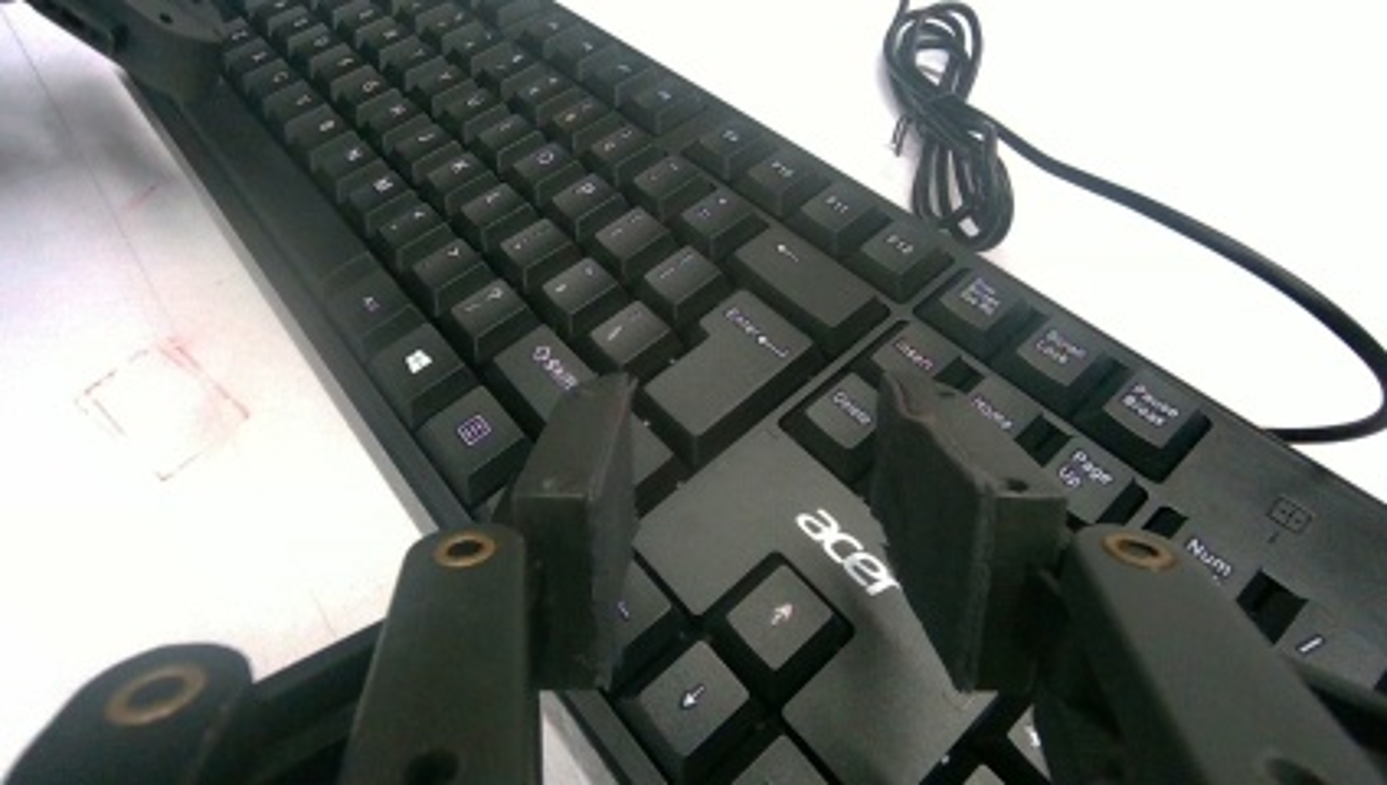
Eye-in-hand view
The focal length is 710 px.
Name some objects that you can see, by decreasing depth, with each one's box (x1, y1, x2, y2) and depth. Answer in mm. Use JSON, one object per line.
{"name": "coiled black cable", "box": [883, 0, 1387, 445], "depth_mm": 241}
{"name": "black computer keyboard", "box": [147, 0, 1387, 782], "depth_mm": 177}

